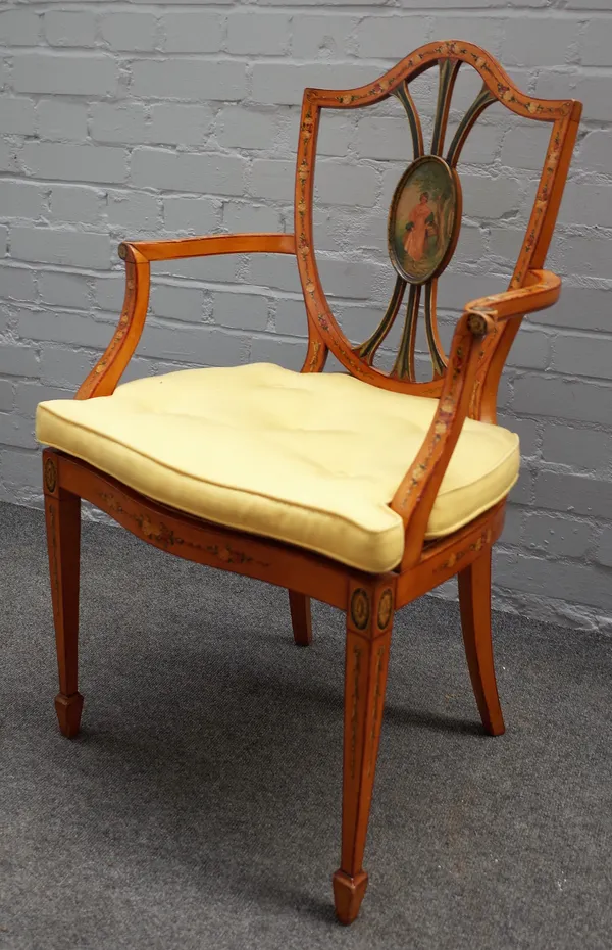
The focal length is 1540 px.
What is the distance between the camera and the oval painted medallion? In m, please. Roughly is fine.
about 2.3 m
Distance from the brick at pixel (302, 78) to the yellow cushion at pixel (282, 453)? In m, please. Roughly is fine.
about 0.9 m
How far do you reckon the oval painted medallion at pixel (424, 219) is from the painted satinwood chair at pixel (318, 433)? In m, please. Roughly is fine.
about 0.4 m
So which is further, the yellow cushion at pixel (282, 453) or the brick at pixel (302, 78)?
the brick
What's the distance from my viewpoint to the painted satinwood chair? In m, please. Roughly is fine.
about 2.1 m
depth of point (167, 616)
In m, please. Roughly is fine.
about 2.7 m
